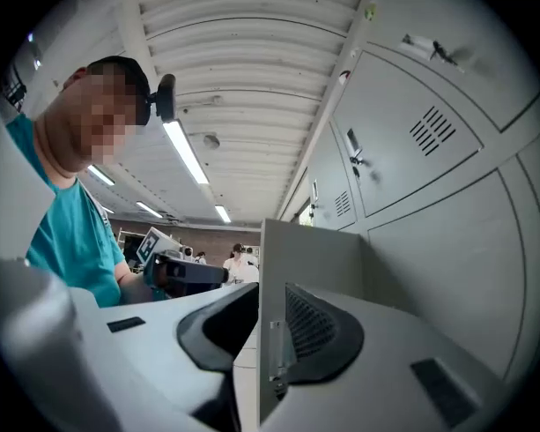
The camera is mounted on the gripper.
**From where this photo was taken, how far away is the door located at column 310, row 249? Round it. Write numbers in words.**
twenty-three centimetres

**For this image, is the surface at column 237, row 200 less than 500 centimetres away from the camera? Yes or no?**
yes

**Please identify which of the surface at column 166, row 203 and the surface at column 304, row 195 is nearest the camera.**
the surface at column 304, row 195

